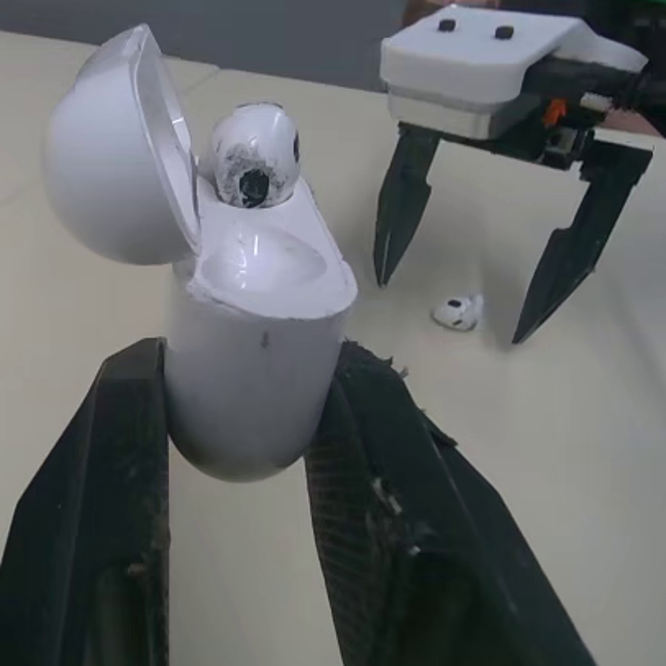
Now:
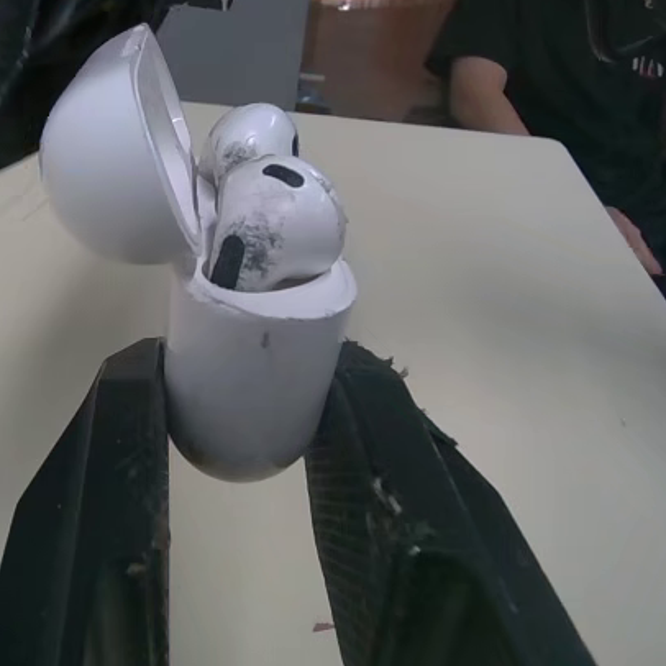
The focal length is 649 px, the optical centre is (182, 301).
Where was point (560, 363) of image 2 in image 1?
[639, 364]
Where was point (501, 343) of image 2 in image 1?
[575, 337]
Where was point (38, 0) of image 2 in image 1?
moved
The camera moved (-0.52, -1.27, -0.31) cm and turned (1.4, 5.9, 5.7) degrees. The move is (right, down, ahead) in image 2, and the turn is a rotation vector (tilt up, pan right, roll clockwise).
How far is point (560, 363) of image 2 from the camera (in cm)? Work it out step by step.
Same point in image 1: (639, 364)
Lens distortion: too large to triangulate
Depth by eye ≈ 29.4 cm
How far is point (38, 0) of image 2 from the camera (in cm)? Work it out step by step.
Same point in image 1: it moved, so can't triangulate
Depth by eye ≈ 8.0 cm
